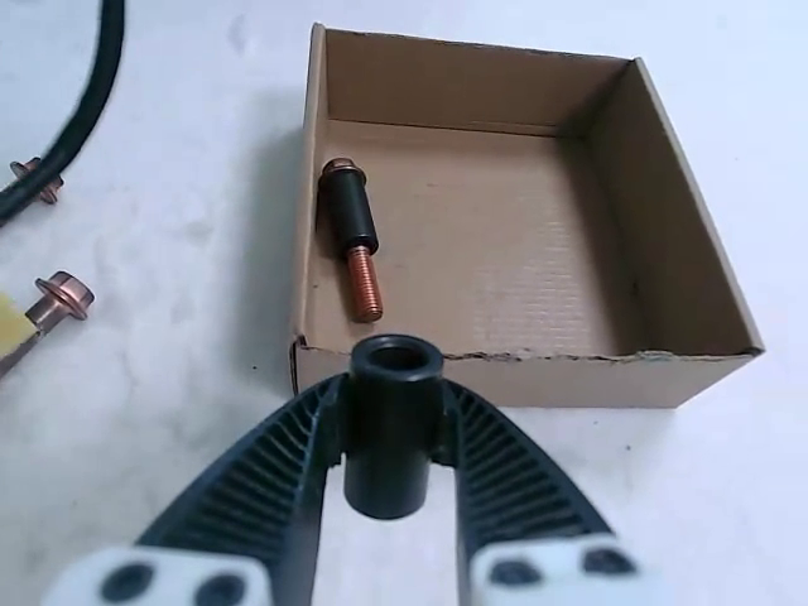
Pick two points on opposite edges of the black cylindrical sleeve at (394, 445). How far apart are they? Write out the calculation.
Physical size ~ 4.4 cm
Opposite edges: (393, 519), (397, 335)
Size in the image = sqrt((397 - 393)**2 + (519 - 335)**2) = 184 px
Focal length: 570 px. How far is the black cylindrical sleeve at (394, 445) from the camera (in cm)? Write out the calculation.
Distance = focal length * physical size / size in the image = 570 * 4.4 / 184 = 13.6 cm
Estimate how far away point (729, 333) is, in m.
0.21
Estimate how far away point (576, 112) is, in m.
0.30
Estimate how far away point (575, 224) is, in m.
0.29
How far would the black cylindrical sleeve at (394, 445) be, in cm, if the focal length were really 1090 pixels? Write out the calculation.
Distance = focal length * physical size / size in the image = 1090 * 4.4 / 184 = 26.1 cm
